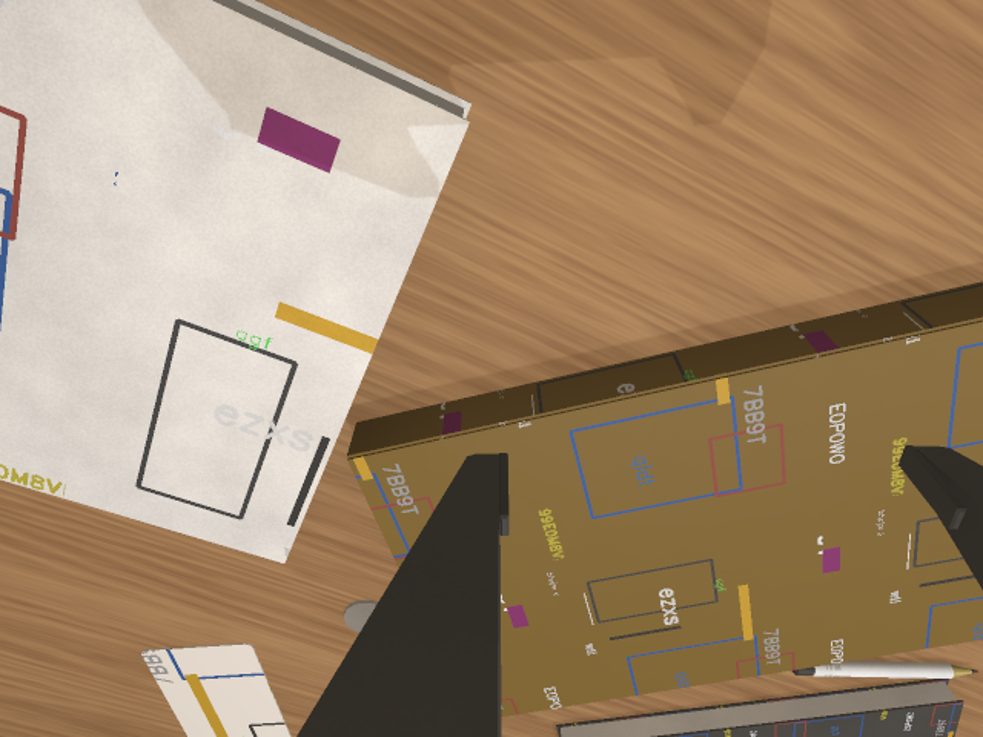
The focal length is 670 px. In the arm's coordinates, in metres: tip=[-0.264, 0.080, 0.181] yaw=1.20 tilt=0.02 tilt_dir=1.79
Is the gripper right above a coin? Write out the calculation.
Coin: pixel (358, 614)
Where the gripper would land: (613, 253)
Offset right in the image ~ -0.106 m
Offset up in the image ~ -0.170 m
Image right, in the arm's axes = (cos(yaw), sin(yaw)) = (cos(1.20), sin(1.20)) = (0.362, 0.932)
Image up, in the arm's axes = (-sin(yaw), cos(yaw)) = (-0.932, 0.362)
Move = offset right * image right + offset up * image up = -0.106 * (0.362, 0.932) + (-0.170) * (-0.932, 0.362) = (0.120, -0.160) m
Goal = tip + move = (-0.264, 0.080) + (0.120, -0.160) = (-0.144, -0.080) m
Distance to move = sqrt(0.120**2 + (-0.160)**2) = 0.200 m
Lined up (within 0.02 m)? 0.200 >= 0.02, so no
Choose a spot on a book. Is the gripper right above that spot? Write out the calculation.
Book: pixel (711, 502)
Where the gripper would land: (613, 253)
Offset right in the image ~ 0.038 m
Offset up in the image ~ -0.089 m
Image right, in the arm's axes = (cos(yaw), sin(yaw)) = (cos(1.20), sin(1.20)) = (0.362, 0.932)
Image up, in the arm's axes = (-sin(yaw), cos(yaw)) = (-0.932, 0.362)
Move = offset right * image right + offset up * image up = 0.038 * (0.362, 0.932) + (-0.089) * (-0.932, 0.362) = (0.097, 0.003) m
Goal = tip + move = (-0.264, 0.080) + (0.097, 0.003) = (-0.167, 0.083) m
Distance to move = sqrt(0.097**2 + 0.003**2) = 0.097 m
Lined up (within 0.02 m)? 0.097 >= 0.02, so no
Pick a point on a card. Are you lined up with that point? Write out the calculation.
Card: pixel (217, 690)
Where the gripper would land: (613, 253)
Offset right in the image ~ -0.183 m
Offset up in the image ~ -0.224 m
Image right, in the arm's axes = (cos(yaw), sin(yaw)) = (cos(1.20), sin(1.20)) = (0.362, 0.932)
Image up, in the arm's axes = (-sin(yaw), cos(yaw)) = (-0.932, 0.362)
Move = offset right * image right + offset up * image up = -0.183 * (0.362, 0.932) + (-0.224) * (-0.932, 0.362) = (0.143, -0.252) m
Goal = tip + move = (-0.264, 0.080) + (0.143, -0.252) = (-0.121, -0.172) m
Distance to move = sqrt(0.143**2 + (-0.252)**2) = 0.290 m
Lined up (within 0.02 m)? 0.290 >= 0.02, so no
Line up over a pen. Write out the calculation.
Pen: pixel (887, 670)
Where the gripper would land: (613, 253)
Offset right in the image ~ 0.143 m
Offset up in the image ~ -0.214 m
Image right, in the arm's axes = (cos(yaw), sin(yaw)) = (cos(1.20), sin(1.20)) = (0.362, 0.932)
Image up, in the arm's axes = (-sin(yaw), cos(yaw)) = (-0.932, 0.362)
Move = offset right * image right + offset up * image up = 0.143 * (0.362, 0.932) + (-0.214) * (-0.932, 0.362) = (0.251, 0.056) m
Goal = tip + move = (-0.264, 0.080) + (0.251, 0.056) = (-0.013, 0.136) m
Distance to move = sqrt(0.251**2 + 0.056**2) = 0.257 m
Lined up already (within 0.02 m)? 0.257 >= 0.02, so no
